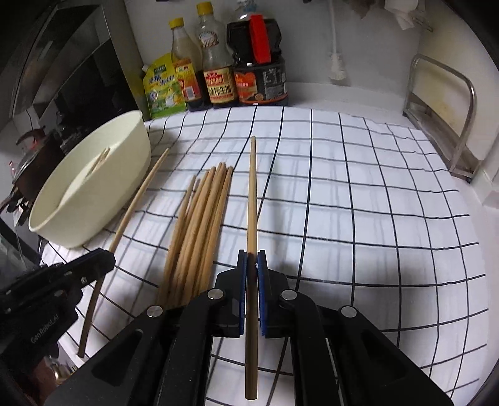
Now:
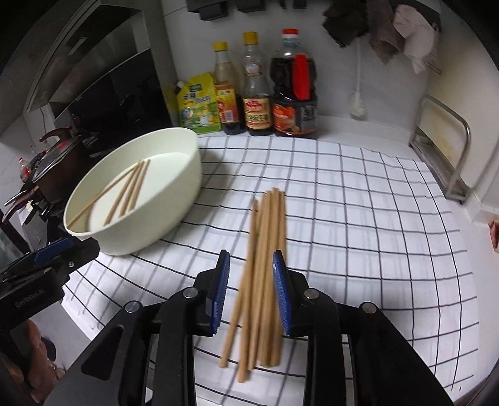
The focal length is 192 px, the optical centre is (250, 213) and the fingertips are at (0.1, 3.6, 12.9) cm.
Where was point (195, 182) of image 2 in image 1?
[137, 167]
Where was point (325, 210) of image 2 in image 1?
[282, 187]
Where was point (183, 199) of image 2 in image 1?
[121, 185]
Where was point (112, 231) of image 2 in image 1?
[56, 226]
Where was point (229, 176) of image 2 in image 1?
[179, 156]
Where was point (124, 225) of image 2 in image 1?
[63, 219]
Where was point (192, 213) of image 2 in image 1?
[136, 199]
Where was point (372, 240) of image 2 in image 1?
[344, 227]
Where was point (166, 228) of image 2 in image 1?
[106, 217]
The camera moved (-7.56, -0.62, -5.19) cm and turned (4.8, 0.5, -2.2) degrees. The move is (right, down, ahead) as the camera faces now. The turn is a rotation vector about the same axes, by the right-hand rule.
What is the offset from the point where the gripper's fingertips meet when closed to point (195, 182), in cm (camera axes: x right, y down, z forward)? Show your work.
In image 1: (137, 167)
Lens distortion: too large to triangulate
Depth ≈ 27.7 cm
Right of the camera ≈ -8.3 cm
Down from the camera ≈ -4.6 cm
Offset = (right, down, depth) − fingertips = (-8.3, -4.6, 27.7) − (0.1, 3.6, 12.9) = (-8.4, -8.2, 14.8) cm
If I closed now, would that point be between the fingertips? no
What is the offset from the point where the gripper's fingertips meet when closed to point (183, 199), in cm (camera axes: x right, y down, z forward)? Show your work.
In image 1: (121, 185)
Lens distortion: too large to triangulate
Depth ≈ 25.5 cm
Right of the camera ≈ -9.3 cm
Down from the camera ≈ -2.0 cm
Offset = (right, down, depth) − fingertips = (-9.3, -2.0, 25.5) − (0.1, 3.6, 12.9) = (-9.4, -5.6, 12.6) cm
If I closed now, would that point be between the fingertips? no
